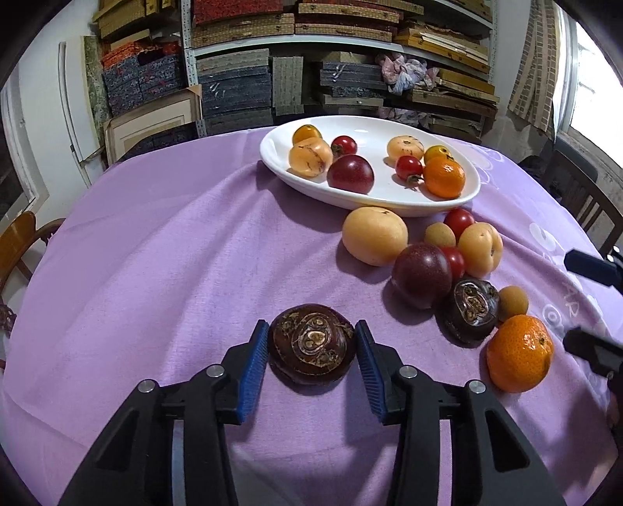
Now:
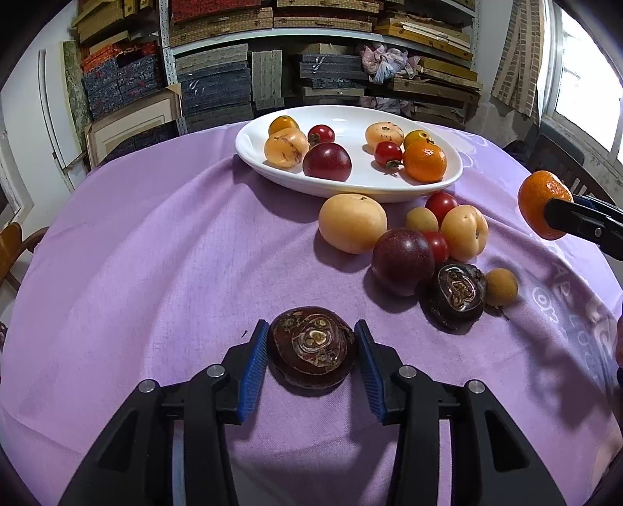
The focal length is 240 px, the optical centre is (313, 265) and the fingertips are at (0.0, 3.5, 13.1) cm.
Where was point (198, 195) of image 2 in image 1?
[223, 199]
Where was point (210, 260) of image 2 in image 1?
[236, 267]
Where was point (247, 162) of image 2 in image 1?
[271, 169]
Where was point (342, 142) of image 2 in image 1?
[364, 154]
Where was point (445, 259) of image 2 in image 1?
[461, 275]
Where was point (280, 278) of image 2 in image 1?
[303, 287]
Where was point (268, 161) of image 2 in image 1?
[292, 169]
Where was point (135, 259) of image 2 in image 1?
[155, 259]
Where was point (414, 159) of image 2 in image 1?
[433, 174]
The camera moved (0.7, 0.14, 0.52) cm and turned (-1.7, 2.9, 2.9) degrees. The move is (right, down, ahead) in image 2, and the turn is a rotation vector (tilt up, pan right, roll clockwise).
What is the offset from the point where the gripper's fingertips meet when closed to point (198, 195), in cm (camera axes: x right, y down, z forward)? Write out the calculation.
Match in image 1: (223, 199)
Lens distortion: too large to triangulate
Depth by eye ≈ 20.0 cm
Right of the camera ≈ -10.7 cm
Down from the camera ≈ -6.6 cm
From the fingertips = (right, down, depth) − fingertips = (-10.7, -6.6, 20.0) − (0.0, 3.5, 13.1) = (-10.7, -10.1, 6.9) cm
Is that point where the fingertips would close? no
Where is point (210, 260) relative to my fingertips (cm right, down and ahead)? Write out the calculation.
Match in image 1: (236, 267)
Lens distortion: too large to triangulate
Depth by eye ≈ 15.2 cm
Right of the camera ≈ -6.9 cm
Down from the camera ≈ -0.3 cm
From the fingertips = (right, down, depth) − fingertips = (-6.9, -0.3, 15.2) − (0.0, 3.5, 13.1) = (-6.9, -3.8, 2.1) cm
Is that point where the fingertips would close? no
